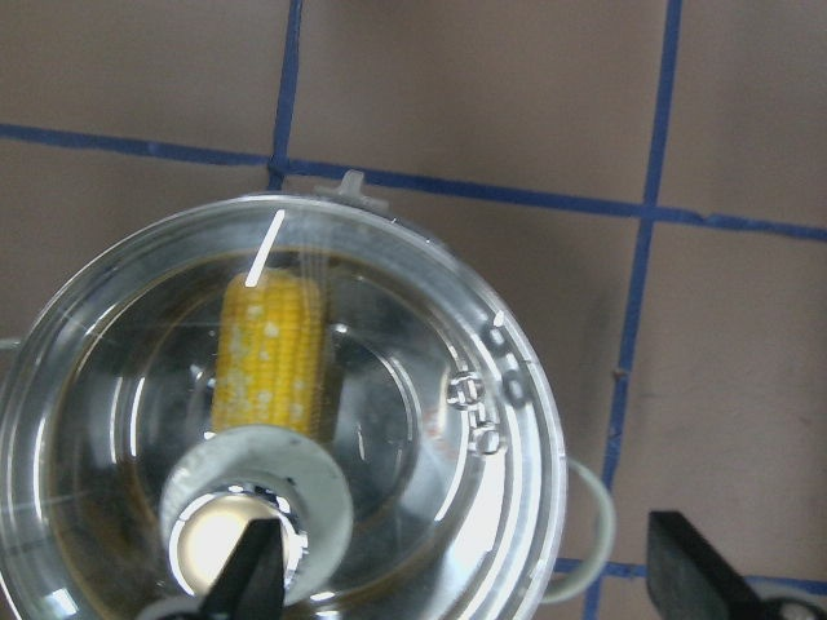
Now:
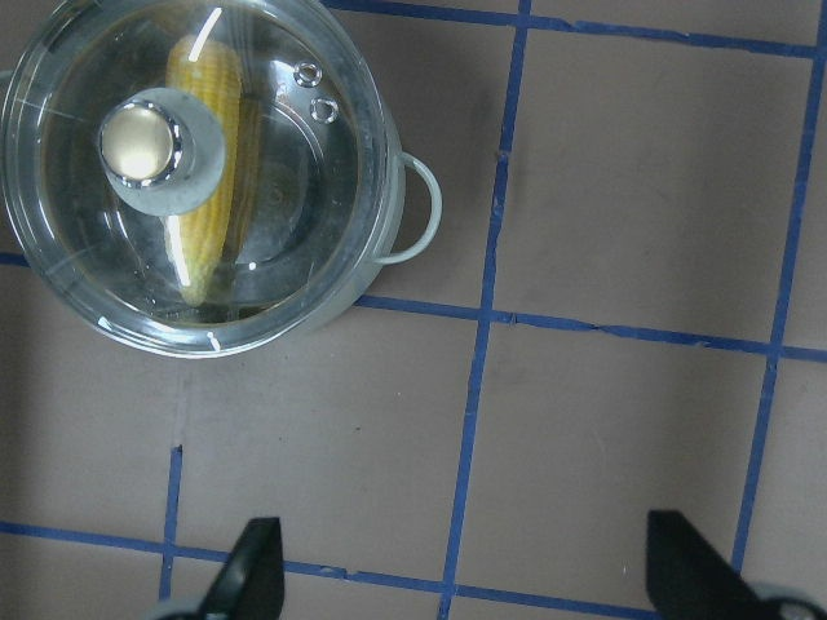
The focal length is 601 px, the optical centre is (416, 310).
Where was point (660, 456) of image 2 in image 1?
out of view
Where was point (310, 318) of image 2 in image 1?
out of view
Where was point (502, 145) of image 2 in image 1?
[620, 362]
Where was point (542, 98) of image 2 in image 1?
[669, 306]
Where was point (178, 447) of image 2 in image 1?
out of view
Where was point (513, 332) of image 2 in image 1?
[631, 588]
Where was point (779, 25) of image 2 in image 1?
out of view
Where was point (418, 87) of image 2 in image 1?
[519, 290]
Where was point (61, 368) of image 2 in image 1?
out of view
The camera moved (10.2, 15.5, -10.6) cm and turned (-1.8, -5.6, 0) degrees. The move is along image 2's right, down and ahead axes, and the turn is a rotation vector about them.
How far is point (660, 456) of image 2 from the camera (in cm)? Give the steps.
Same point in image 1: out of view, so can't triangulate
Depth by eye ≈ 49.7 cm
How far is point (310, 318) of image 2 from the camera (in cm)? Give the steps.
Same point in image 1: out of view, so can't triangulate
Depth by eye ≈ 37.8 cm
